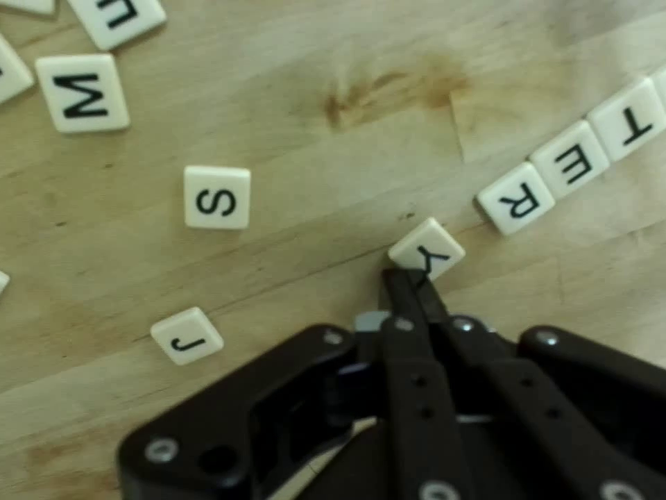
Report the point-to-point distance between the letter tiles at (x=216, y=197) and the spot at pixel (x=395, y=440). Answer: 92 mm
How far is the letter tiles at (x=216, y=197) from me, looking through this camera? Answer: 147 mm
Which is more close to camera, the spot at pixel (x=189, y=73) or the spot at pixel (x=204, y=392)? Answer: The spot at pixel (x=204, y=392)
